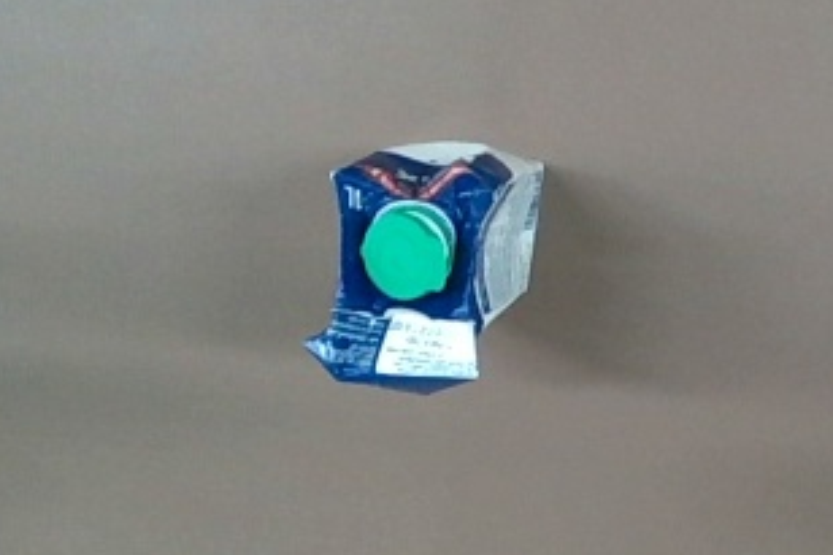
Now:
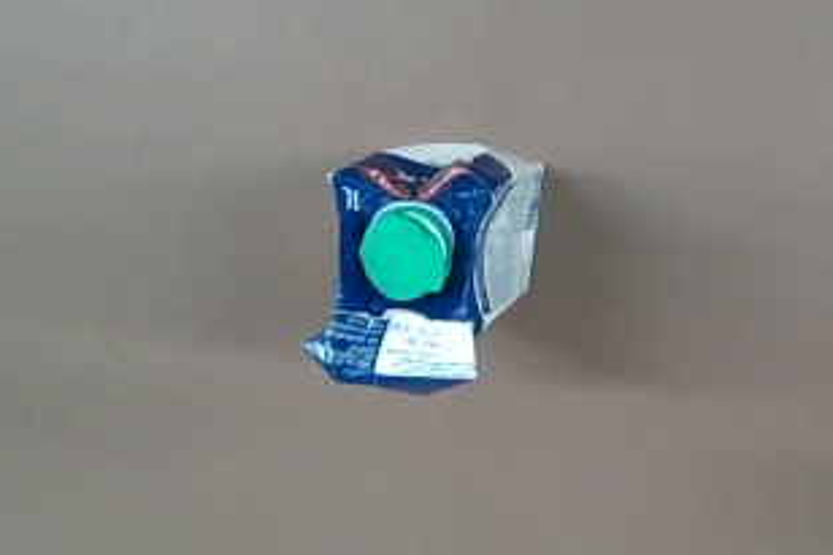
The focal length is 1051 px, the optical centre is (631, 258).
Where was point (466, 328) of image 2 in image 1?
[467, 328]
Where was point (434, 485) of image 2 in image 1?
[433, 485]
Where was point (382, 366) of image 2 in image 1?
[383, 366]
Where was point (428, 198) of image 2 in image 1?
[430, 198]
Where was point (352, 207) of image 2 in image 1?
[354, 205]
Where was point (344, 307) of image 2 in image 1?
[346, 306]
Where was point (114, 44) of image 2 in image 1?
[115, 42]
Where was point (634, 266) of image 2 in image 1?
[634, 266]
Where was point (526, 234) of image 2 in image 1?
[525, 233]
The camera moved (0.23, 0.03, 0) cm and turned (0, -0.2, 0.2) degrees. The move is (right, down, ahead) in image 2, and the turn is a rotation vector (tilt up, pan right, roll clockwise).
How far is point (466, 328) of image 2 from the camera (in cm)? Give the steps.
Match in image 1: (467, 328)
Lens distortion: small
With the camera's turn undone = (467, 328) rotated by (0, 0.2, -0.2) degrees = (471, 329)
Disparity in x = 471 - 466 = 5 px, too small to triangulate
Depth: about 36.8 cm
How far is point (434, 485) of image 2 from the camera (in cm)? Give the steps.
Match in image 1: (433, 485)
Lens distortion: small
With the camera's turn undone = (433, 485) rotated by (0, 0.2, -0.2) degrees = (438, 486)
Disparity in x = 438 - 434 = 4 px, too small to triangulate
Depth: about 58.9 cm
